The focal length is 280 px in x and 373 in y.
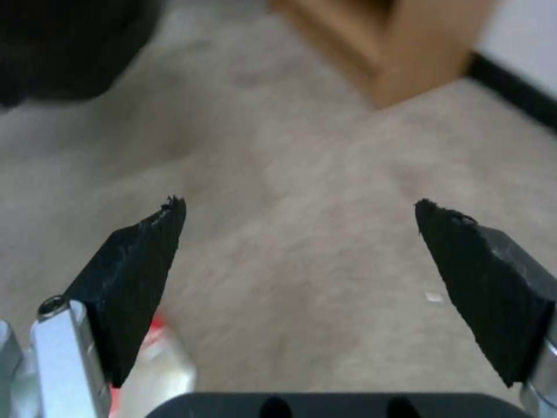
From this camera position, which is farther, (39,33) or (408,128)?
(408,128)

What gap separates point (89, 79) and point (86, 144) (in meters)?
0.209

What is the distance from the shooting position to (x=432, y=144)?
20.96 inches

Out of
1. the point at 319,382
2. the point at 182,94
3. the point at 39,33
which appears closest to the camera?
the point at 39,33

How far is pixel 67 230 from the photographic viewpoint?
0.328 m

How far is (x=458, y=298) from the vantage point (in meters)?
0.099

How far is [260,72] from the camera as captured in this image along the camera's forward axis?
1.970ft

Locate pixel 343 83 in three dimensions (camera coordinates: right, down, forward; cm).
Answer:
(14.2, -20.9, 62.1)

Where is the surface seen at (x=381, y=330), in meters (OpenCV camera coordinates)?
(0.113, 0.099, 0.309)

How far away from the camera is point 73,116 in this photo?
44.2 centimetres

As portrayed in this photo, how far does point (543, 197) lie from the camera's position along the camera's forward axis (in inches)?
18.99

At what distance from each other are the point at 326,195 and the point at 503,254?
334mm

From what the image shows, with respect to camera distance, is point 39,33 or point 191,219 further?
point 191,219

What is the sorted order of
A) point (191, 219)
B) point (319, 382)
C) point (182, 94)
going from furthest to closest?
point (182, 94) > point (191, 219) > point (319, 382)

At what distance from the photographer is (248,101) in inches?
21.01

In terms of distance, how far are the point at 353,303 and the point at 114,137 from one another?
1.279ft

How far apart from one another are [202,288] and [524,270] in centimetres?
28.2

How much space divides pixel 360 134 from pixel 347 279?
0.254 metres

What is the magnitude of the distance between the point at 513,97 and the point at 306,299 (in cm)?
61.4

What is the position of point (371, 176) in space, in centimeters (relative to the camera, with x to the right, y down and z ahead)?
(15.0, -4.1, 45.6)

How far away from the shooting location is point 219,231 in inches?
13.97

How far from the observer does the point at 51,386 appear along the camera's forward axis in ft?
0.188

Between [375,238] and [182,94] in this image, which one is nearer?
[375,238]
